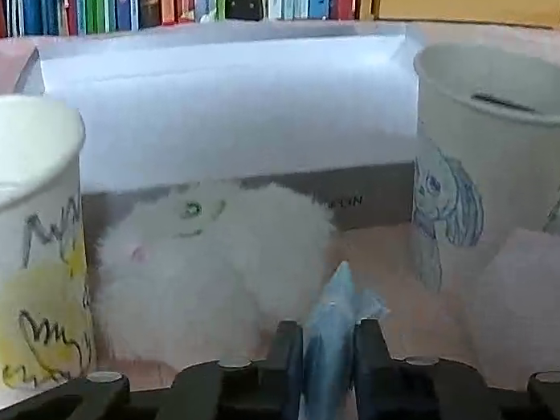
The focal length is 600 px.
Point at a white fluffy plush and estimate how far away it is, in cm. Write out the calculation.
Pixel: (204, 266)
Edges: (95, 294), (328, 250)
Size in the image = √((328 − 95)² + (294 − 250)²) = 237 px
Actual size ≈ 8.2 cm
Distance = focal length × actual size / size in the image = 600 × 8.2 / 237 = 20.8 cm
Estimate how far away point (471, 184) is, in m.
0.211
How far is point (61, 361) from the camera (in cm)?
16.7
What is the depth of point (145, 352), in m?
0.181
